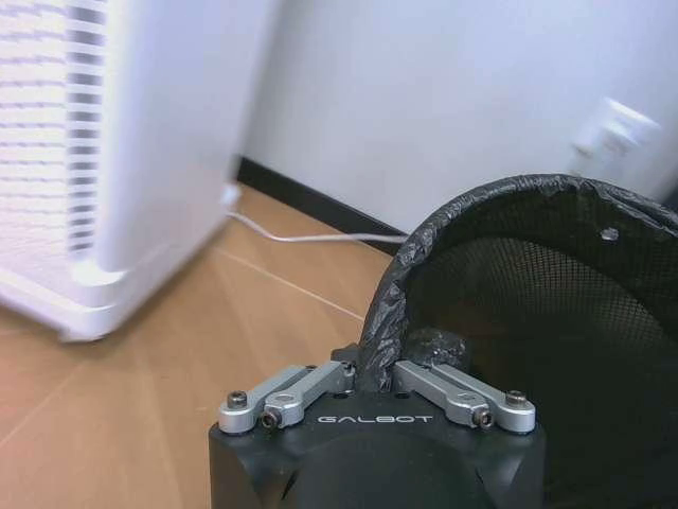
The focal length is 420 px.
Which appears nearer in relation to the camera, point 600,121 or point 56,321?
point 56,321

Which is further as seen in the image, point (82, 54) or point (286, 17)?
point (286, 17)

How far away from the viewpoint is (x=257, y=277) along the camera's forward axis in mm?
695

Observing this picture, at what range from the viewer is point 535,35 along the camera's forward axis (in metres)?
0.659

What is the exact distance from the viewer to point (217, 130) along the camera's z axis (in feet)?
1.595

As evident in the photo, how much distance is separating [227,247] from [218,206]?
0.393ft

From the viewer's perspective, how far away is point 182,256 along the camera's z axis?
1.823ft

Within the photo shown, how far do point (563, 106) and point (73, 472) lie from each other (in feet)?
2.735

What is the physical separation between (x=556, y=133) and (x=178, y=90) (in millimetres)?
632

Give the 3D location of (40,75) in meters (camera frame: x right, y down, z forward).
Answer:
(-0.213, -0.129, 0.293)

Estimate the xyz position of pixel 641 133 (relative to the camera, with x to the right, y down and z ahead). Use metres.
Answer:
(0.495, -0.206, 0.682)

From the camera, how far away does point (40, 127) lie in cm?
31.3

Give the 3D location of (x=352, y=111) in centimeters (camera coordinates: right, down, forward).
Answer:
(2.1, -27.6, 78.6)

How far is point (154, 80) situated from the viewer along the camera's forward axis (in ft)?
1.040

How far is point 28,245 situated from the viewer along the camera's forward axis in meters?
0.376

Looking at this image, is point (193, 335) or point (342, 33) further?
point (342, 33)

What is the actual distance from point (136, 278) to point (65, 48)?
0.233 m

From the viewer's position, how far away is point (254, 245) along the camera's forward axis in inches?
29.74

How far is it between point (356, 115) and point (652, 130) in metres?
0.499

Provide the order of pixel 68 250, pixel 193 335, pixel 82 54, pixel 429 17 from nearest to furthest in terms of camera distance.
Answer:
pixel 82 54 → pixel 68 250 → pixel 193 335 → pixel 429 17

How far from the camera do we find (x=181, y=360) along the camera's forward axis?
522mm

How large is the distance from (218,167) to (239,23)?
18.3 cm

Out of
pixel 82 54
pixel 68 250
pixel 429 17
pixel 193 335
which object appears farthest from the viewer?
pixel 429 17
